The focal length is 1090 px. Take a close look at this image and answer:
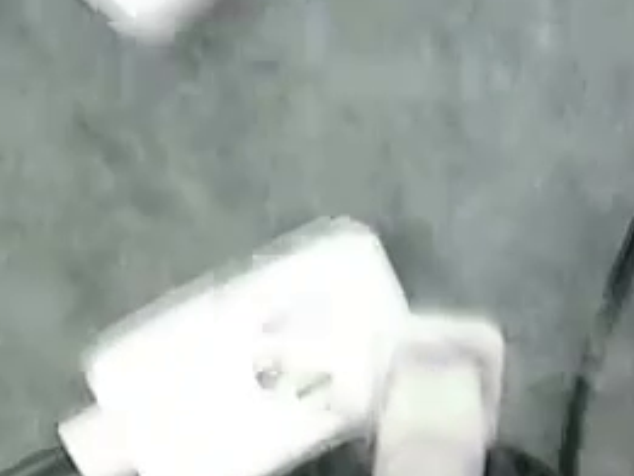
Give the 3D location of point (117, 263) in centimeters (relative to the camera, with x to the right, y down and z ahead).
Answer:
(-3.4, 0.5, 19.9)

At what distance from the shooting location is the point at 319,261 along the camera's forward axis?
190 millimetres

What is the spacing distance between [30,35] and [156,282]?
46 millimetres

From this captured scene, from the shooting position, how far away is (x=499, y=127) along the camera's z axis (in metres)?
0.218

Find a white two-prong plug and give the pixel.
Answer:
(433,426)

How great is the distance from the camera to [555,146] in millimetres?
221

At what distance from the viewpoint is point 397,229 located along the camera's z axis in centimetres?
21.3

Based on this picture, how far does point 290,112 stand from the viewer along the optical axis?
206 mm

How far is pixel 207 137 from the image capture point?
20.3 cm

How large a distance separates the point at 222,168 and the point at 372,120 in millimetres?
30

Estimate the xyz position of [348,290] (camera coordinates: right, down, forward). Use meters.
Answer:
(0.005, 0.009, 0.190)

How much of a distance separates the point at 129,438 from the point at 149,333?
0.018 m

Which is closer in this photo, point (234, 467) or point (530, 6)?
point (234, 467)

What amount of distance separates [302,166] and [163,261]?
0.030m

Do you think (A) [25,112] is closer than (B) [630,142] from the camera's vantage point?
Yes

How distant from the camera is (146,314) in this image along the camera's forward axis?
0.659 feet

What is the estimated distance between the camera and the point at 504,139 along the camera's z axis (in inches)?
8.58

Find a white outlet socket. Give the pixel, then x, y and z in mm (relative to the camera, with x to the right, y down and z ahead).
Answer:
[231,370], at (-14, 22, 187)
